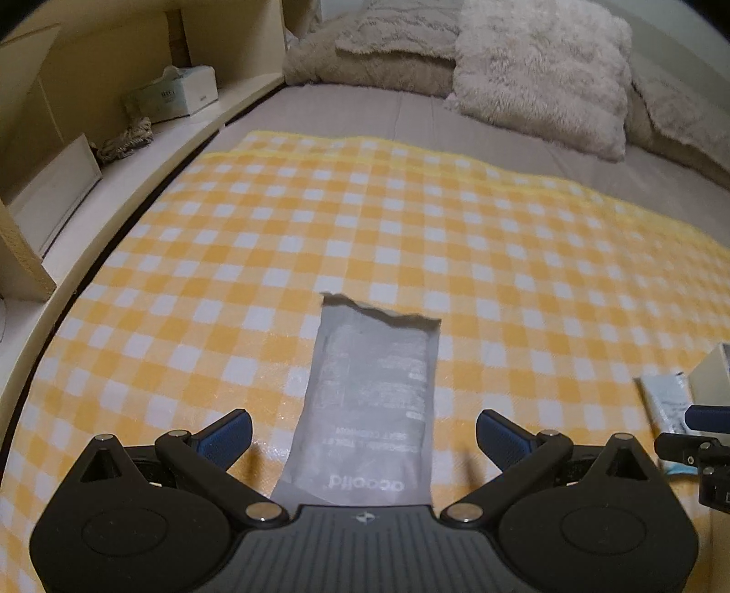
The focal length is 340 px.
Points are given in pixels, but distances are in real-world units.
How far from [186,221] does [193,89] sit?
34.7 cm

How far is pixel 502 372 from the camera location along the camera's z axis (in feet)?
0.671

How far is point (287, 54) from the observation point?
1.750 feet

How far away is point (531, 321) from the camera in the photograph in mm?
235

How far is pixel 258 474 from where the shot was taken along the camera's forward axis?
156 millimetres

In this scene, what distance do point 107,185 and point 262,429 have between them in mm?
367

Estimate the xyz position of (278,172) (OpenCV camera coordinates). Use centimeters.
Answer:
(-9.1, -17.2, 32.7)

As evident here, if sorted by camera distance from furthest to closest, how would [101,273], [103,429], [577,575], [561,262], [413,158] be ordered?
[413,158] > [561,262] > [101,273] > [103,429] > [577,575]

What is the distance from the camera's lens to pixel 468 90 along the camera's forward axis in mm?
473

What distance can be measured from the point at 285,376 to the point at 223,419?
0.073m

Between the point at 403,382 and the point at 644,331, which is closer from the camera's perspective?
the point at 403,382

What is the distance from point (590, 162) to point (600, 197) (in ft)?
0.446

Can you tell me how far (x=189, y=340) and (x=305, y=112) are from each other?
0.445 m

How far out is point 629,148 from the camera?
0.506m

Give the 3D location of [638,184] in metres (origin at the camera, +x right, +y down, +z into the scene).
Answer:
(0.466, -0.254, 0.396)

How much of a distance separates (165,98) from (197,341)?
1.638 ft

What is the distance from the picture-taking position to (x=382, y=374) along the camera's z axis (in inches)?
6.95

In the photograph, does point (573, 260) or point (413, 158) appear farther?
point (413, 158)

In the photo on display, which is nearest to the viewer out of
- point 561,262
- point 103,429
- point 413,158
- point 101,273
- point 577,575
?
point 577,575

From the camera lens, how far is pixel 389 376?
0.176 meters

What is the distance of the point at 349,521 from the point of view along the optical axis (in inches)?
2.31

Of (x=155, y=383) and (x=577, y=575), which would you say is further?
(x=155, y=383)

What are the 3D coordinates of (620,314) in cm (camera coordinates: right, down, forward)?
(23.0, -1.7, 24.3)
